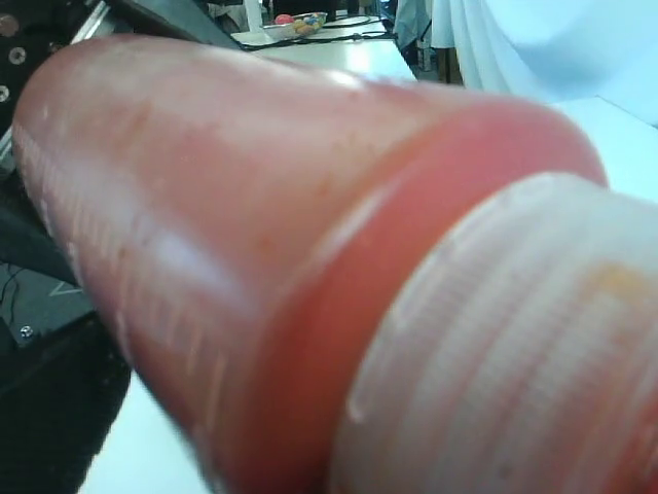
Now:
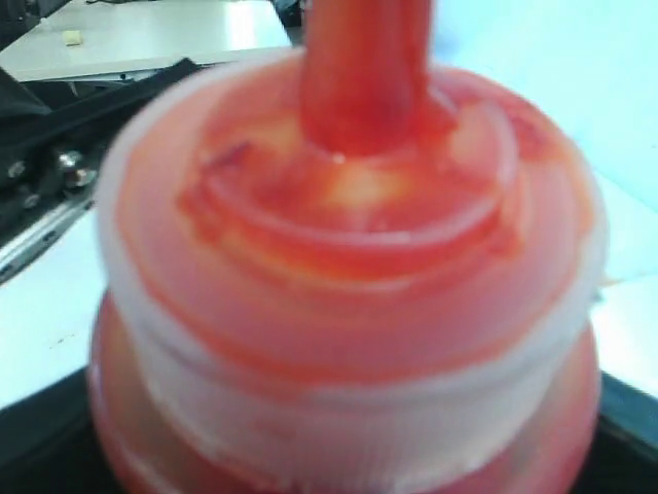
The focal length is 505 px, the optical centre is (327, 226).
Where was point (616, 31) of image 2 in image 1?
out of view
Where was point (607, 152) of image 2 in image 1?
out of view
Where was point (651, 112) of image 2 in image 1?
out of view
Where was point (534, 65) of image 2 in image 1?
out of view
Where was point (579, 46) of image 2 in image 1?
out of view
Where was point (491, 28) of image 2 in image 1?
out of view
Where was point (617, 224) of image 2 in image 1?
out of view
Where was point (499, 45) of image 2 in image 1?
out of view
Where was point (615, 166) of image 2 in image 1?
out of view
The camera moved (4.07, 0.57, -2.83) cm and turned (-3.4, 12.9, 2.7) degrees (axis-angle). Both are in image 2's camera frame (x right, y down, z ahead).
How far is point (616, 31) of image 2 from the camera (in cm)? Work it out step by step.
Same point in image 1: out of view, so can't triangulate
Depth by eye ~ 49.4 cm
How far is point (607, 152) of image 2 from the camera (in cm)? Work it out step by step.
Same point in image 1: out of view, so can't triangulate
Depth by eye ~ 54.4 cm
